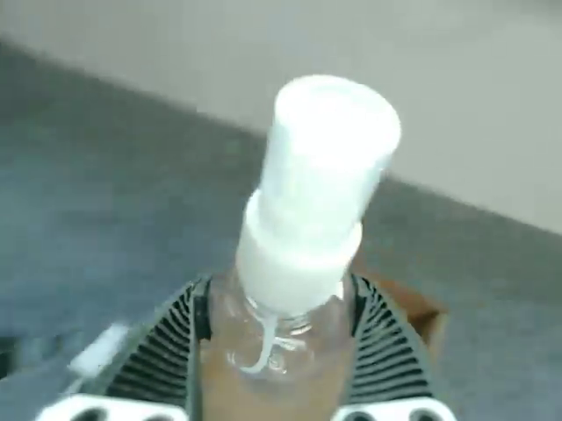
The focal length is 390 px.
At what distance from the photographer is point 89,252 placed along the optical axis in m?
0.372

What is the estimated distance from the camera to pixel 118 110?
51.5cm

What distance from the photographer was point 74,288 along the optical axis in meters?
0.346

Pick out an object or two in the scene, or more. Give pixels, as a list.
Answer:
- held bottle (293, 298)

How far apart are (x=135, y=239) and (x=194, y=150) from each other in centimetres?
13.9

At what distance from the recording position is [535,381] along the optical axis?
0.323m

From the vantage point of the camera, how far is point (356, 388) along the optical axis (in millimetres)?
81

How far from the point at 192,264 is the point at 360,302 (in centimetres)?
28.7

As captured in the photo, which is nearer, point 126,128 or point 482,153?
point 482,153

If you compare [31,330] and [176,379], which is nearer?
[176,379]

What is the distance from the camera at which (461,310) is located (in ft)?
1.183

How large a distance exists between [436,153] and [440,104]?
58mm

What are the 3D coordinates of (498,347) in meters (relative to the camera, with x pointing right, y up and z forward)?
(0.177, -0.117, 0.340)

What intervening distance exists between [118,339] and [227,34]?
0.326 m

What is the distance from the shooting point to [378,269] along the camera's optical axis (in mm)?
383

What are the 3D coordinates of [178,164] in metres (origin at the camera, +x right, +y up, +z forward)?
(-0.130, 0.054, 0.456)

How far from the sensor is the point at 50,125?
48.5 centimetres

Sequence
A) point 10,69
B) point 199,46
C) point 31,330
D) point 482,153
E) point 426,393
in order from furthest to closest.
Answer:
point 10,69
point 199,46
point 482,153
point 31,330
point 426,393
